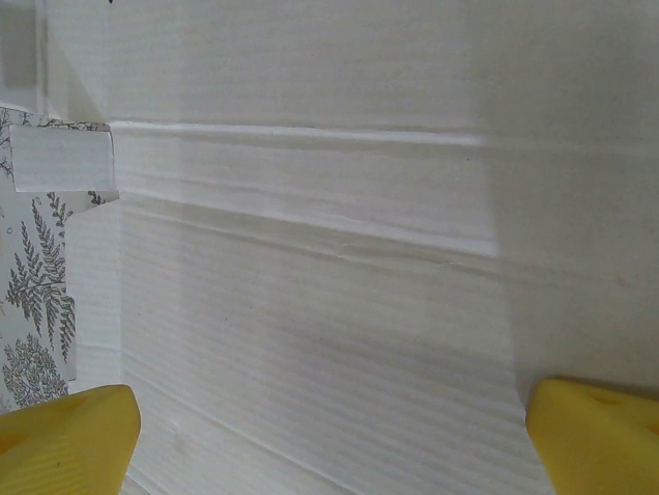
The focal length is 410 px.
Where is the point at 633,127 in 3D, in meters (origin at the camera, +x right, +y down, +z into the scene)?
(0.060, -0.024, 0.078)

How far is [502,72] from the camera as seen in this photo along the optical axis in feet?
0.29

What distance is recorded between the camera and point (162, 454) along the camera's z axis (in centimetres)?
17.1

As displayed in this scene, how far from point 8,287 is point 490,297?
0.852ft

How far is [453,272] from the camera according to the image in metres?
0.10

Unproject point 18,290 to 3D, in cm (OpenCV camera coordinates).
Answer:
(-17.4, 2.4, 22.4)

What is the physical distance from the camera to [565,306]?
0.09m

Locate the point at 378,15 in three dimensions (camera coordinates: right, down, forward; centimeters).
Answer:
(1.2, -5.9, 10.1)

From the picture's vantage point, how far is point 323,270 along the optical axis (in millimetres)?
119

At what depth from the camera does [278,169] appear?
0.12 metres

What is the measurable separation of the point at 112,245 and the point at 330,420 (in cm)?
11.6

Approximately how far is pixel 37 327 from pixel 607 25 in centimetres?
26.8

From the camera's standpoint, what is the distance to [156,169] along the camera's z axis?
15.2 cm

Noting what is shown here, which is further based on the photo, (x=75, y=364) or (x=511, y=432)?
(x=75, y=364)

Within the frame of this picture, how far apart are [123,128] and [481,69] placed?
0.13 meters

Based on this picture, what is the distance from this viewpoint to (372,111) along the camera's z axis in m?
0.10

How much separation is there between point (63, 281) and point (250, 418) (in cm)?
12.5

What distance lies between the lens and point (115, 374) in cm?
18.2

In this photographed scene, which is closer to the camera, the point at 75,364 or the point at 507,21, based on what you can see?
the point at 507,21

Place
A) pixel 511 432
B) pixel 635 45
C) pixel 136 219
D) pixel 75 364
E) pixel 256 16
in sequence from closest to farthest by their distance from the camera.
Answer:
1. pixel 635 45
2. pixel 511 432
3. pixel 256 16
4. pixel 136 219
5. pixel 75 364

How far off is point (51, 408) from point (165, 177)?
9.1 centimetres

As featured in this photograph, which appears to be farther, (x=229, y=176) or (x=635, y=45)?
(x=229, y=176)

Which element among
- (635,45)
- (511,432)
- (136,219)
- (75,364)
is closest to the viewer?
(635,45)
